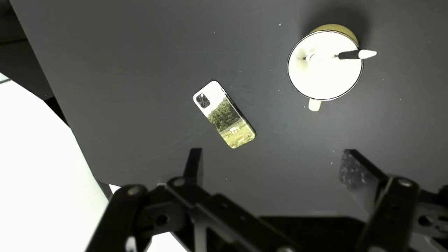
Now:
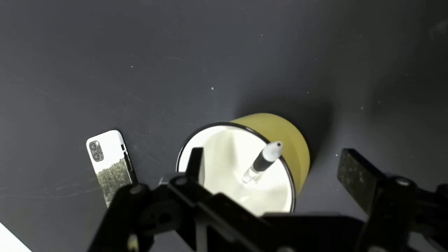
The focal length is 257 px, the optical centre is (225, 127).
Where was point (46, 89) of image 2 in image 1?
[147, 74]
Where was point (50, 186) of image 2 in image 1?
[169, 143]
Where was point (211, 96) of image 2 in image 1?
[279, 29]
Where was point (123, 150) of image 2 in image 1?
[223, 92]
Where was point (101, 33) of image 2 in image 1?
[184, 17]
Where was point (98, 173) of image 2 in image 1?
[208, 115]
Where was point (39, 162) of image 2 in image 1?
[154, 129]
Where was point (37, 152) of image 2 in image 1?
[151, 123]
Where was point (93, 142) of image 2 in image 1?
[199, 96]
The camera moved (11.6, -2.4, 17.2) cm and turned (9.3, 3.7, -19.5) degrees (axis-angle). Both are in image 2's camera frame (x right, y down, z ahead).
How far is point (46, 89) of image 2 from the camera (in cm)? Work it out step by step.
Same point in image 1: (147, 74)
Lens distortion: small
Without the rotation = (147, 74) rotated by (-9.3, -3.7, 19.5) degrees = (146, 90)
Parallax in x = 146 - 46 = 100 px
Pixels from centre = 146 - 225 = -79 px
Depth = (focal length * move right - pixels from centre * move ahead) / parallax = (257 * 11.6 - (-79) * 17.2) / 100 = (2981.2 - (-1358.8)) / 100 = 4340 / 100 = 43.4 cm
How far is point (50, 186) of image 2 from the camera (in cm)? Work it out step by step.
Same point in image 1: (169, 143)
Lens distortion: small
Without the rotation = (169, 143) rotated by (-9.3, -3.7, 19.5) degrees = (141, 162)
Parallax in x = 141 - 50 = 91 px
Pixels from centre = 141 - 225 = -84 px
Depth = (focal length * move right - pixels from centre * move ahead) / parallax = (257 * 11.6 - (-84) * 17.2) / 91 = (2981.2 - (-1444.8)) / 91 = 4426 / 91 = 48.6 cm
